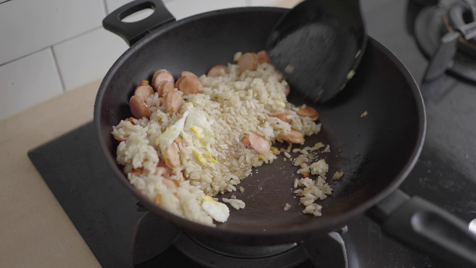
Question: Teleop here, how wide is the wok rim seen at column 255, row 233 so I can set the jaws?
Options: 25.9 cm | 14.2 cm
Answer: 25.9 cm

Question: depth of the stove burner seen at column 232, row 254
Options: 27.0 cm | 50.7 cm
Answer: 50.7 cm

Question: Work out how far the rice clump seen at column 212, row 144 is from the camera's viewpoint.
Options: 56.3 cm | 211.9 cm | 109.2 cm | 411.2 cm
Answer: 56.3 cm

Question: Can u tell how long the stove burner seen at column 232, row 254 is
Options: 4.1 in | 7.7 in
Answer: 7.7 in

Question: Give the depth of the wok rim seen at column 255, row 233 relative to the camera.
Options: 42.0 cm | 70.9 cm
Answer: 42.0 cm

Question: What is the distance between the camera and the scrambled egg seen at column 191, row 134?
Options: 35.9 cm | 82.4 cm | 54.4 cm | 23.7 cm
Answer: 54.4 cm

